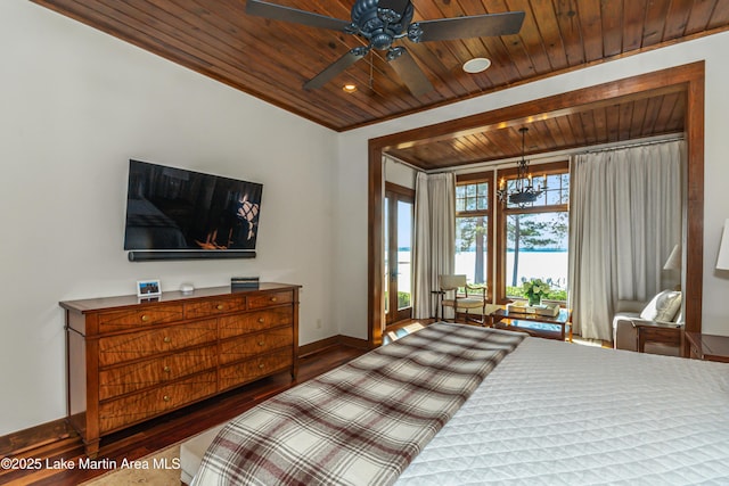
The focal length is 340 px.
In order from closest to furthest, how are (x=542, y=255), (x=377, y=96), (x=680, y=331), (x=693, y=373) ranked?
(x=693, y=373) → (x=680, y=331) → (x=377, y=96) → (x=542, y=255)

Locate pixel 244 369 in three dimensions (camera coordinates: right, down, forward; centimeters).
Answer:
(-100, 105, 282)

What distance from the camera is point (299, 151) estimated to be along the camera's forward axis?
4.00 meters

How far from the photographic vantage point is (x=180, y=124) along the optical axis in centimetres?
290

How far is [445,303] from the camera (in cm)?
539

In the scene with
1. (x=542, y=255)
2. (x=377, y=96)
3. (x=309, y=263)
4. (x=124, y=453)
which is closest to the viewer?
(x=124, y=453)

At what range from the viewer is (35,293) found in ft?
7.09

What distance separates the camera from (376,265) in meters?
4.19

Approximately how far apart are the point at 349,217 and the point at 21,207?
3.04m

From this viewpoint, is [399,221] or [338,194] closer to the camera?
[338,194]

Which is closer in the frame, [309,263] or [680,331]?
[680,331]

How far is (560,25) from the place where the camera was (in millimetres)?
2369

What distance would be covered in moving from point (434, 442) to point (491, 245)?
5142 mm

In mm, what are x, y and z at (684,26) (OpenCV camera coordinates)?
(2241, -1518, 2375)

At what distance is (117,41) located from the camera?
2521 millimetres

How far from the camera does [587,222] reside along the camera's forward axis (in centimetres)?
479

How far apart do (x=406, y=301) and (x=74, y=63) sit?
5069mm

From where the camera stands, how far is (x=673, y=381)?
153 cm

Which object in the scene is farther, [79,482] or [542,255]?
[542,255]

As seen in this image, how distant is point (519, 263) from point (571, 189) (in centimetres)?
136

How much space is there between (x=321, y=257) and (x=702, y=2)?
3845mm

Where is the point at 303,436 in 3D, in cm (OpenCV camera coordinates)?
(-19, 62, 108)

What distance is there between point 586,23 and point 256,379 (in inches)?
145
